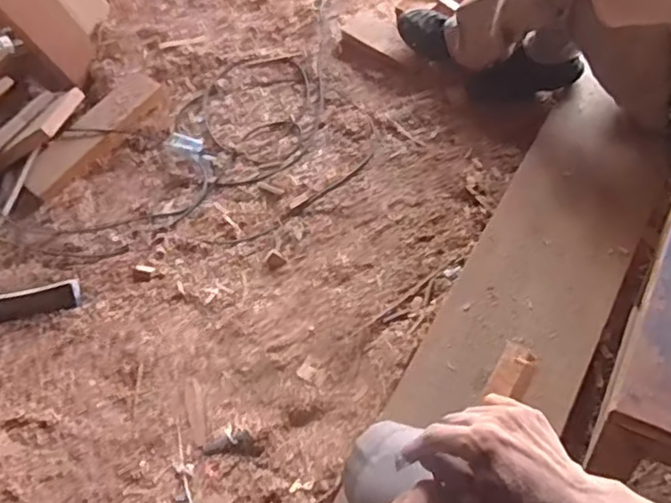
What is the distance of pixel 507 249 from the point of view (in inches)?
47.86

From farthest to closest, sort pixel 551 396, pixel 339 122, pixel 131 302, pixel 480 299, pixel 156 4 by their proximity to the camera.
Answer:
pixel 156 4 → pixel 339 122 → pixel 131 302 → pixel 480 299 → pixel 551 396

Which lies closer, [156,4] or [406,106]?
[406,106]

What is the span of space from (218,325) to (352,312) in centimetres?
25.7

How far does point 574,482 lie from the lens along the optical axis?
41.2cm

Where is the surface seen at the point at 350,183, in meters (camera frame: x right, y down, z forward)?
(0.037, -0.153, 1.427)

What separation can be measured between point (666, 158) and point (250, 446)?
101.8 centimetres

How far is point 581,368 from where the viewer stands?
107.7 cm

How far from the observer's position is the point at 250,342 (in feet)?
3.984

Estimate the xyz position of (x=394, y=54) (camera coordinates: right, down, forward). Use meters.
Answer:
(0.153, -0.503, 1.604)

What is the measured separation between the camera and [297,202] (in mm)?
1419

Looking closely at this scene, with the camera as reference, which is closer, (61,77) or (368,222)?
(368,222)

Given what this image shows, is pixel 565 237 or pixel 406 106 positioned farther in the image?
pixel 406 106

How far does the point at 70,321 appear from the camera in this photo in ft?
4.239

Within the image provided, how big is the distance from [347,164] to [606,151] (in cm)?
57.1

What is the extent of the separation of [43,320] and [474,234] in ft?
2.831

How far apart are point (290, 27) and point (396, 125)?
1.477ft

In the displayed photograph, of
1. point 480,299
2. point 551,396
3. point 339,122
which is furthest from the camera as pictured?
point 339,122

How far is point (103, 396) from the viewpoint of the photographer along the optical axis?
1.214 m

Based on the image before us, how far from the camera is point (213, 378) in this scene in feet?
3.971

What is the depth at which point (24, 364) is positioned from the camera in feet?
4.102

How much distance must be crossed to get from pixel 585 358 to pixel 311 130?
82.4cm

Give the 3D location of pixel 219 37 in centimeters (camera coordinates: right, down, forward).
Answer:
(-30.1, -56.8, 171.4)
